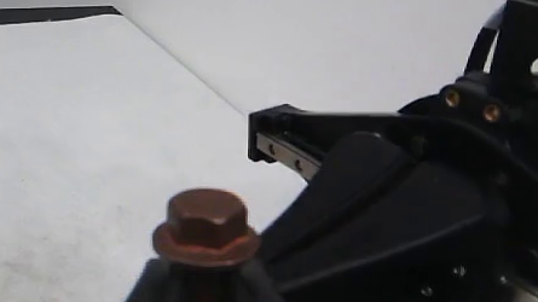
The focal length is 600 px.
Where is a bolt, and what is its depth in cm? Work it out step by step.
Position in the image: (204, 231)
Edges: (158, 227), (249, 227)
Size in the image = 249 - 158 = 91 px
True size: about 1.7 cm
Distance = focal length * true size / size in the image = 600 * 1.7 / 91 = 11.2 cm
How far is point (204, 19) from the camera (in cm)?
84.6
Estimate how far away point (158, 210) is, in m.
0.599
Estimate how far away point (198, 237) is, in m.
0.107
